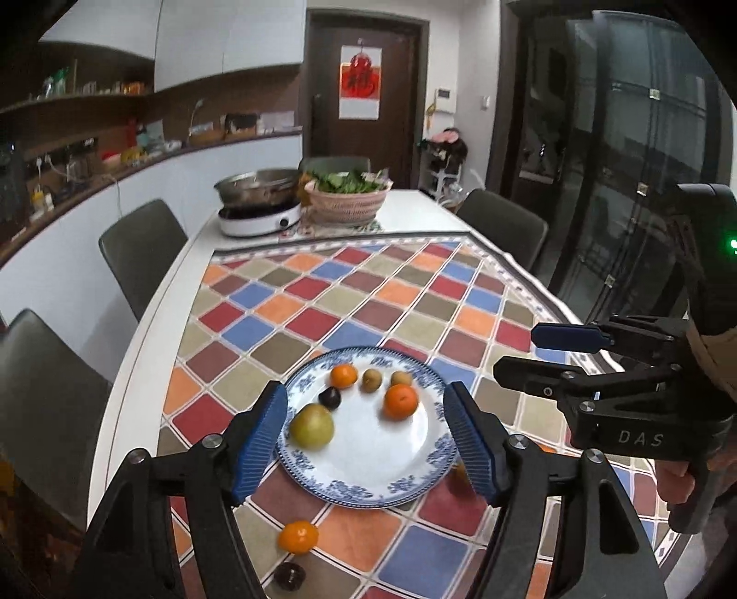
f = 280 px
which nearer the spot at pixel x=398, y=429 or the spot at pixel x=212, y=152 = spot at pixel x=398, y=429
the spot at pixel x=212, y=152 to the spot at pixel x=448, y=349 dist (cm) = 185.8
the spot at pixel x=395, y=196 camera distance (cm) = 106.0
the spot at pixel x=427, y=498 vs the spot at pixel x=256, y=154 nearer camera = spot at pixel x=427, y=498
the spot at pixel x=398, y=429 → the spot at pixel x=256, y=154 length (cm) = 184.1
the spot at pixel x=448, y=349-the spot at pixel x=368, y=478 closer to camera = spot at pixel x=368, y=478
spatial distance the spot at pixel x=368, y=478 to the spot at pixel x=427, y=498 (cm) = 6.5
